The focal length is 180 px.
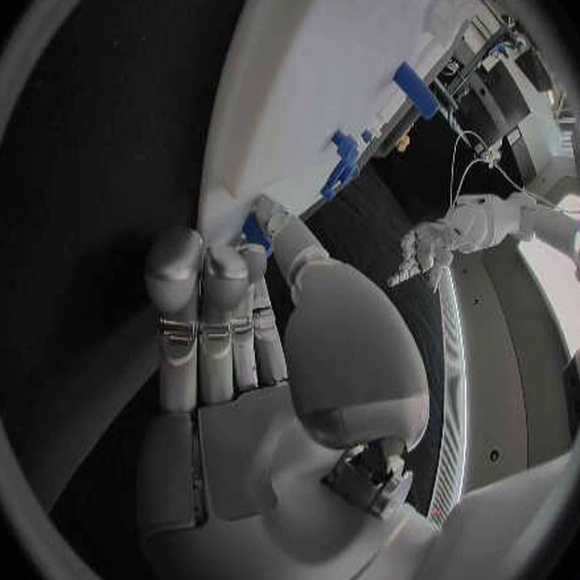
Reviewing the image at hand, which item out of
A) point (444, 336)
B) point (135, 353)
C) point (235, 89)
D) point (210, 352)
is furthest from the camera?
point (444, 336)

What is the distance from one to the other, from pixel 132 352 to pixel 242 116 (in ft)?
0.498

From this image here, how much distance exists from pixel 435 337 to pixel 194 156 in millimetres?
2189

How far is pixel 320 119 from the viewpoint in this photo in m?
0.064

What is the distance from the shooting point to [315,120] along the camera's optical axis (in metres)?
0.062

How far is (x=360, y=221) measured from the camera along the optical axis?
1411 millimetres

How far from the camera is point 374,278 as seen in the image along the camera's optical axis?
1232mm

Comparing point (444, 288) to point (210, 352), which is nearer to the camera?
point (210, 352)

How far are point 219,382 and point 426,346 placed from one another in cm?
187.7

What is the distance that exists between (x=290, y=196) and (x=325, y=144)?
0.078 metres

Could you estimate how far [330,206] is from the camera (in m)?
1.275

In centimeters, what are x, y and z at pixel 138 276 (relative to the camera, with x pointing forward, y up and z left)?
(6.7, 0.4, 7.2)

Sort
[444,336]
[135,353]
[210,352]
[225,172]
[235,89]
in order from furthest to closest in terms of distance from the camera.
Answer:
[444,336]
[135,353]
[210,352]
[225,172]
[235,89]

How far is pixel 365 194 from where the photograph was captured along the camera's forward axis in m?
1.635

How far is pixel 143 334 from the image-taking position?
107 millimetres

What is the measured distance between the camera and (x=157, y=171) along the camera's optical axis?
1.70 inches

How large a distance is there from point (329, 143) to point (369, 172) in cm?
232.3

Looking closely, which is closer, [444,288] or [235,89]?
[235,89]

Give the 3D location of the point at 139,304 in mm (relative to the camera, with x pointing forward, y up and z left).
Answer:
(82, -7, 87)

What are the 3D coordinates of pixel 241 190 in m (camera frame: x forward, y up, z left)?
(0.060, 0.029, 0.018)

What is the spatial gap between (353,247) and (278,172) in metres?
1.274

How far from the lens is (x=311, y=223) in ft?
3.649

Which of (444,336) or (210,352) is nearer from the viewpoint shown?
(210,352)
